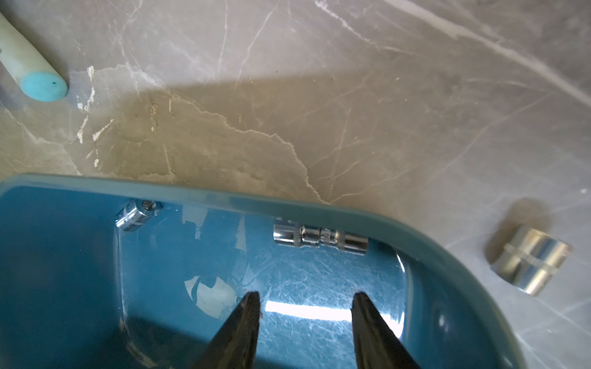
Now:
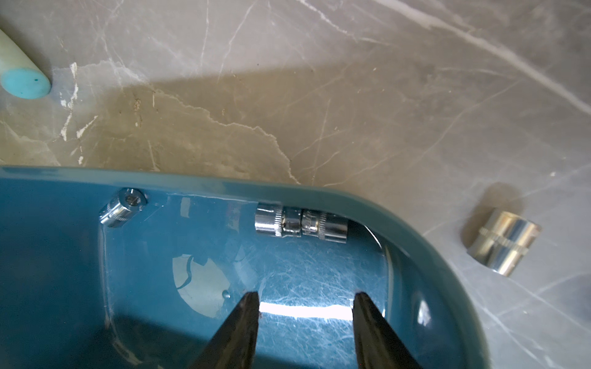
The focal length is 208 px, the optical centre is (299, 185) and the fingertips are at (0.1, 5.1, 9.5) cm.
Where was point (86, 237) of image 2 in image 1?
[100, 240]
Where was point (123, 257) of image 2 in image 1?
[137, 260]
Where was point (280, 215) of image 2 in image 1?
[299, 226]
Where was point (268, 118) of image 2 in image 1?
[286, 126]
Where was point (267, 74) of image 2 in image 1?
[286, 81]
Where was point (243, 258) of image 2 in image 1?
[257, 265]
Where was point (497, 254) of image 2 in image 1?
[524, 272]
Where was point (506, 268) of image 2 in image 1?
[533, 287]
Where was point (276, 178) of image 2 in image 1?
[293, 186]
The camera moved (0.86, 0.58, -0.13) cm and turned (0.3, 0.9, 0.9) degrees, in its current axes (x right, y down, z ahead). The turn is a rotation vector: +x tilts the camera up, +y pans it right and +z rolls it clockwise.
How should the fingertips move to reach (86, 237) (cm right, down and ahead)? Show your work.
Same point in image 1: (100, 240)
Lens distortion: small
With the camera's turn undone = (100, 240) rotated by (-0.3, -0.9, -0.9) degrees = (94, 245)
Disparity in x = 94 - 86 = 8 px, too small to triangulate
Depth ≈ 15.3 cm
Right of the camera ≈ -15.7 cm
Down from the camera ≈ 3.6 cm
Offset = (right, down, depth) - fingertips = (-15.7, 3.6, 15.3) - (0.1, 5.1, 9.5) = (-15.8, -1.5, 5.8) cm
Between the fingers? no
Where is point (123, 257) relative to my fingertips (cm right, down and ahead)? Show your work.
Same point in image 1: (137, 260)
Lens distortion: small
With the camera's turn undone = (137, 260) rotated by (-0.3, -0.9, -0.9) degrees = (133, 265)
Disparity in x = 133 - 123 = 10 px
Pixels from centre = 133 - 299 = -166 px
Depth = (focal length × move right - pixels from centre × move ahead) / disparity = (208 × 0.86 - (-166) × (-0.13)) / 10 = (178.88 - 21.58) / 10 = 157.3 / 10 = 15.7 cm
Right of the camera ≈ -13.3 cm
Down from the camera ≈ 5.1 cm
Offset = (right, down, depth) - fingertips = (-13.3, 5.1, 15.7) - (0.1, 5.1, 9.5) = (-13.4, 0.0, 6.2) cm
Between the fingers? no
